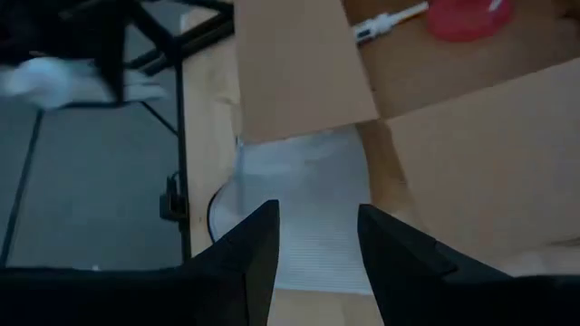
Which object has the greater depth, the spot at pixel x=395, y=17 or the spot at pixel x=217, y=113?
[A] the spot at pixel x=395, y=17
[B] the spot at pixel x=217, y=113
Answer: B
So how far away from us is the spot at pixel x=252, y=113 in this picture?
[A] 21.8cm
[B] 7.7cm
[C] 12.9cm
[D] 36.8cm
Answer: D
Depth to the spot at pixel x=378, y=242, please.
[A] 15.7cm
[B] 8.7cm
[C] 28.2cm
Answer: B
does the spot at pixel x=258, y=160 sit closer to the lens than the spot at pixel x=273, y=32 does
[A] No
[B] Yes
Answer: A
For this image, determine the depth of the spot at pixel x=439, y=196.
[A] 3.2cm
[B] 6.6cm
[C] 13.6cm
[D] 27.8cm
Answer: D
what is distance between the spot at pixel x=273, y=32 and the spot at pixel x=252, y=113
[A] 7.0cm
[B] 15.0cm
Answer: B
